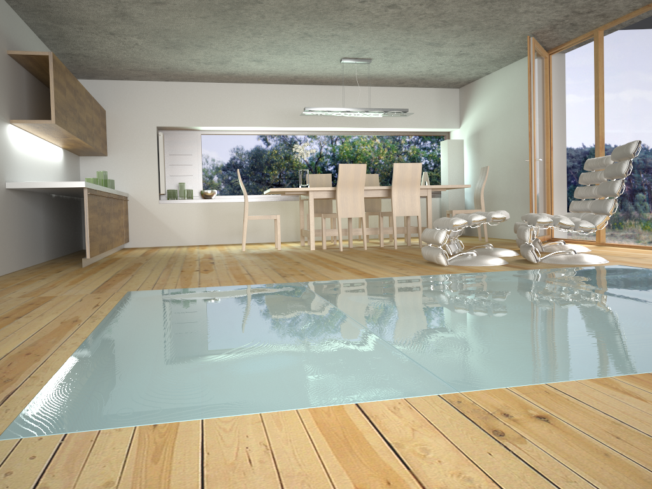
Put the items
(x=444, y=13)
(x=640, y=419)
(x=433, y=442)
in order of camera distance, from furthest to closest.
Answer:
(x=444, y=13)
(x=640, y=419)
(x=433, y=442)

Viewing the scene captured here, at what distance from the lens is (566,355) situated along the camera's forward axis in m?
1.82

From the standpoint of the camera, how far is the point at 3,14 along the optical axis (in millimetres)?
5045

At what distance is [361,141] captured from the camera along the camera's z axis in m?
9.51

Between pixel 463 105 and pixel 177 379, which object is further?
pixel 463 105

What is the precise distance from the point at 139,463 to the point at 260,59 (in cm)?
674

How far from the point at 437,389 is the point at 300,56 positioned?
6.28 m

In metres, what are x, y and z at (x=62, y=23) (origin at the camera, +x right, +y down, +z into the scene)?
(-2.68, -2.08, 5.73)

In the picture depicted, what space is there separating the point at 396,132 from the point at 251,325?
25.0ft

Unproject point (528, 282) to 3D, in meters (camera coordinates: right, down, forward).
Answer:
(1.27, 0.34, 3.55)

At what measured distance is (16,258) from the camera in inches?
205

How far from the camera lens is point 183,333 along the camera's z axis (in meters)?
2.30

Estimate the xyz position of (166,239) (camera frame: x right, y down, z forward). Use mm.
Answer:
(-2383, 182, 8434)

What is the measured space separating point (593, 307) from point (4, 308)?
3.02m

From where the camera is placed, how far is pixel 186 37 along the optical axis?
20.6ft

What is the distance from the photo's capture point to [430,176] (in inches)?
386

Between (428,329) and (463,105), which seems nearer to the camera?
(428,329)

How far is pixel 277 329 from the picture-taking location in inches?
91.7

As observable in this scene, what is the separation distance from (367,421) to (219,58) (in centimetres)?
662

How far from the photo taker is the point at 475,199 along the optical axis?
7.77 m

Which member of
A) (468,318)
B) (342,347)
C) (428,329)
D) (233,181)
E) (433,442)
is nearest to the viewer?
(433,442)

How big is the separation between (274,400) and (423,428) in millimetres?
407

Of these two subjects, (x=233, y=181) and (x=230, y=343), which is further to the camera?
(x=233, y=181)
